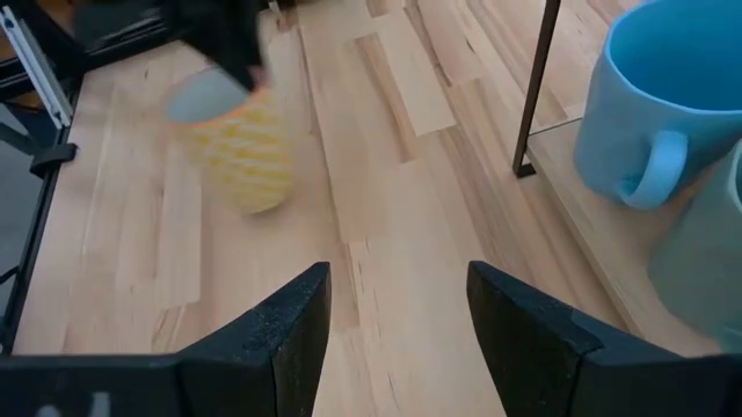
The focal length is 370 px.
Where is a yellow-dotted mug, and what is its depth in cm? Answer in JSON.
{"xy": [227, 121], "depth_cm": 27.5}
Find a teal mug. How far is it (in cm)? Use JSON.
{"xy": [693, 271], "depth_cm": 18.0}
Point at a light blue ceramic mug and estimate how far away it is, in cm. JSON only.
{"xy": [661, 127], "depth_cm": 17.8}
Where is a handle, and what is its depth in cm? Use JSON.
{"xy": [645, 195], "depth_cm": 18.1}
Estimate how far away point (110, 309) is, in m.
0.348
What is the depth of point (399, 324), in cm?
28.8
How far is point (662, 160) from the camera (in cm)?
17.3
